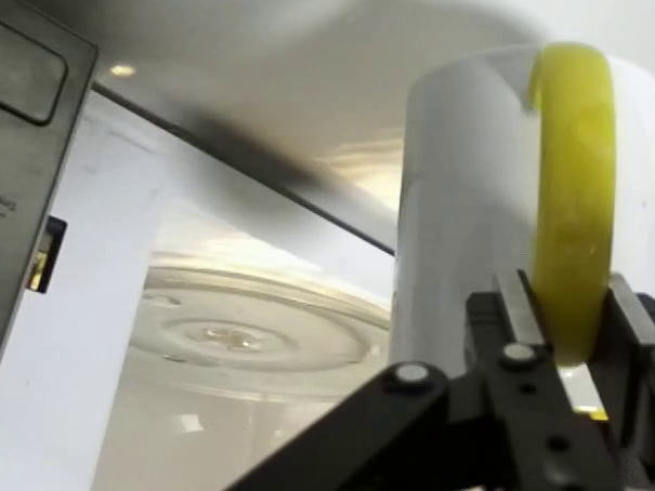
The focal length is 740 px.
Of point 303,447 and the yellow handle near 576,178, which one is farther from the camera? The yellow handle near 576,178.
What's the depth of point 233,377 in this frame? ~0.564m.
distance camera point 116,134 ~0.302m.
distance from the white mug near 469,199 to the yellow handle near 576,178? ~0.032m.
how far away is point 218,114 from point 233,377 ~0.283m.
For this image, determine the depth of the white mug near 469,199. ~0.175m.
